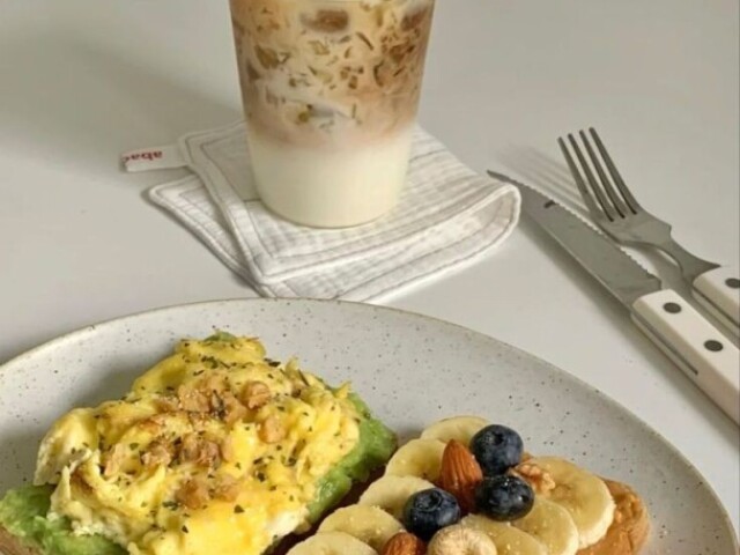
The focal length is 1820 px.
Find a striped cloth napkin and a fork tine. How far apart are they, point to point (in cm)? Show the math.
Striped cloth napkin: pixel (331, 254), depth ≈ 67.3 cm
Fork tine: pixel (604, 178), depth ≈ 72.5 cm
Offset in the image plane ≈ 11.2 cm
Depth offset = 72.5 - 67.3 = 5.2 cm
Straight-line distance = √(offset in the image plane² + depth offset²) = √(11.2² + 5.2²) = 12.3 cm
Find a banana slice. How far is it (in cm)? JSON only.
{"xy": [579, 497], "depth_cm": 56.2}
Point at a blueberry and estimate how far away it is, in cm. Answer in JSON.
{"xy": [430, 512], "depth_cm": 54.1}
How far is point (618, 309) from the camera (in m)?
0.671
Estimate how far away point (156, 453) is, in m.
0.539
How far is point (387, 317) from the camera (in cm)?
62.3
